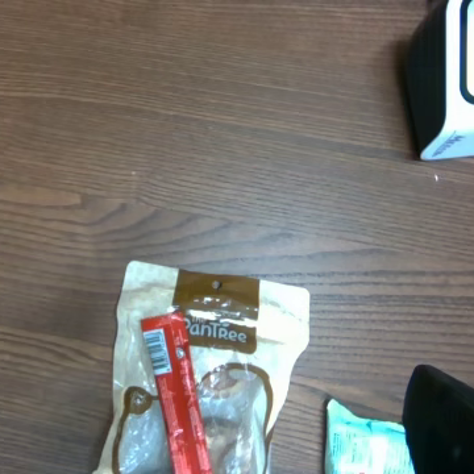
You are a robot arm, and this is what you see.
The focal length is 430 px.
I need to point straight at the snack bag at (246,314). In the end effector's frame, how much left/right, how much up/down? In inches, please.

2.3 in to the right, 5.2 in down

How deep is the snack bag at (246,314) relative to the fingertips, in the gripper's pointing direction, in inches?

8.3 in

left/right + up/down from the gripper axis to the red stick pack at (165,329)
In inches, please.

0.3 in to the left, 5.3 in down

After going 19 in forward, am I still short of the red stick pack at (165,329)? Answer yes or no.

no

